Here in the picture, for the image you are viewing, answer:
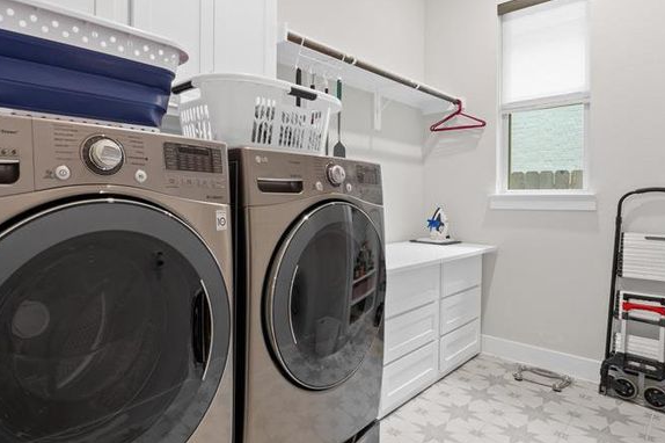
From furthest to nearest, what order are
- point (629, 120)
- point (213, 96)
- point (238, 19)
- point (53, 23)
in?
point (629, 120) → point (238, 19) → point (213, 96) → point (53, 23)

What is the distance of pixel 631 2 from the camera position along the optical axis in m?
2.79

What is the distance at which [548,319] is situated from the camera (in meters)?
3.11

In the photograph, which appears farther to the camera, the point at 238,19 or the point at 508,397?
the point at 508,397

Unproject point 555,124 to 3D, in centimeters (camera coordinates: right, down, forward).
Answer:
(149, -67, 316)

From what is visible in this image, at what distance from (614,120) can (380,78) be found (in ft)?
4.78

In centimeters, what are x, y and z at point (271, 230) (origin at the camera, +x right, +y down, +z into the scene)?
(-16, 2, 108)

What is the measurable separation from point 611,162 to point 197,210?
9.30 ft

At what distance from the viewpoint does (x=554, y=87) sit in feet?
10.3

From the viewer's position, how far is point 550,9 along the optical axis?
3.12 meters

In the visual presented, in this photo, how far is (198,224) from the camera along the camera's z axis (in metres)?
0.91

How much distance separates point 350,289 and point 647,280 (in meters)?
2.22

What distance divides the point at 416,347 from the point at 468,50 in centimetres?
222

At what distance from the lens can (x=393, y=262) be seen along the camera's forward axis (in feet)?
7.14

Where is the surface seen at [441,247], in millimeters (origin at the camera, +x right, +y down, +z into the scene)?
(697, 163, 3008)

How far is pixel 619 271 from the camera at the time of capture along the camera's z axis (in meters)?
2.78

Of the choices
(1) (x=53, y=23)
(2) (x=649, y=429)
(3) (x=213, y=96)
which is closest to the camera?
(1) (x=53, y=23)

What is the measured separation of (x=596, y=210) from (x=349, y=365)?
89.8 inches

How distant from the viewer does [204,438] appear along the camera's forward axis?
0.96 meters

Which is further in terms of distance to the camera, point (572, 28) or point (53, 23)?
point (572, 28)

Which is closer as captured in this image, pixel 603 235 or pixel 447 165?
pixel 603 235

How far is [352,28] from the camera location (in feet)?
9.20

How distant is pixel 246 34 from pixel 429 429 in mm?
2007
